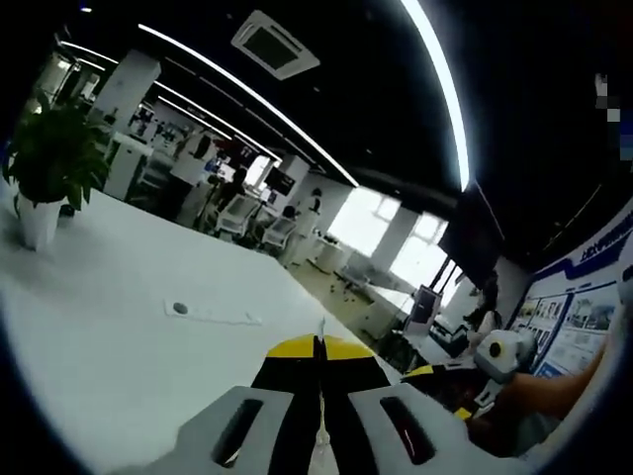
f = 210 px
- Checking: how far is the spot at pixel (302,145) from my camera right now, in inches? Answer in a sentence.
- The distance between the lens and the spot at pixel (302,145) is 231.4 inches.
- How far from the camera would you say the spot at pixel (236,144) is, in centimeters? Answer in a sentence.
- The depth of the spot at pixel (236,144) is 300.3 centimeters.
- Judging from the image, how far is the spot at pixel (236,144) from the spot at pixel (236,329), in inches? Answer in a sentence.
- The 3D distance between the spot at pixel (236,144) and the spot at pixel (236,329) comes to 128.7 inches.
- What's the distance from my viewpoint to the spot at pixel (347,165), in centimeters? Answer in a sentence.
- The distance from the camera to the spot at pixel (347,165) is 517.3 centimeters.
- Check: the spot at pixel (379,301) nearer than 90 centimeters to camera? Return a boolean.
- false
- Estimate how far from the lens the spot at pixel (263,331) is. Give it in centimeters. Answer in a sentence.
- The spot at pixel (263,331) has a depth from the camera of 55.5 centimeters.
